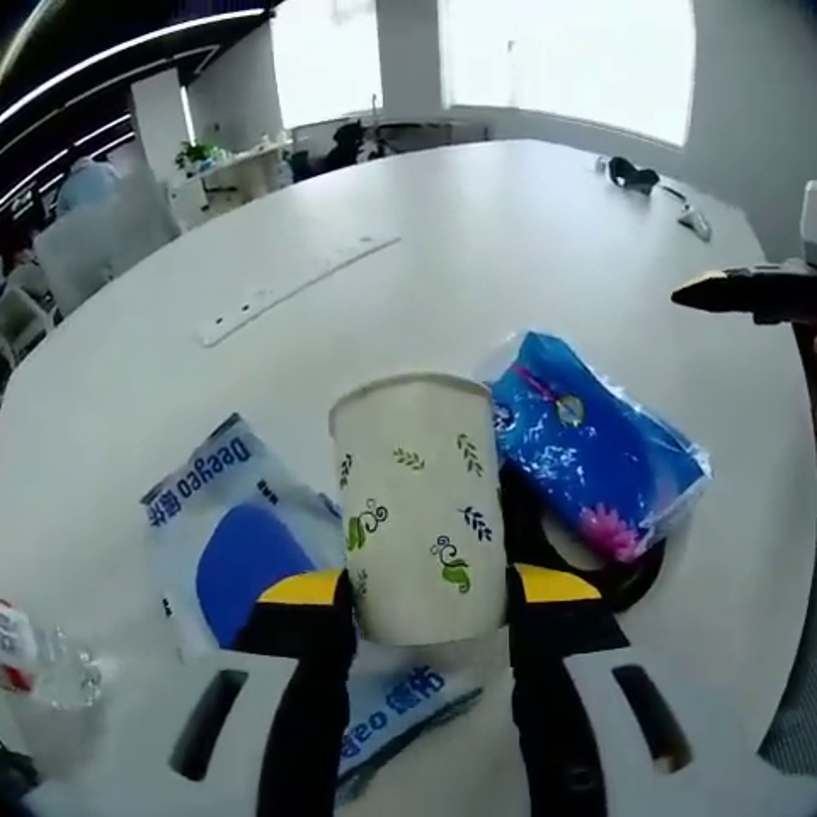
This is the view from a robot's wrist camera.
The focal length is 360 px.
Let's figure out how wide the paper cup is. Don't use digits.

Five centimetres.

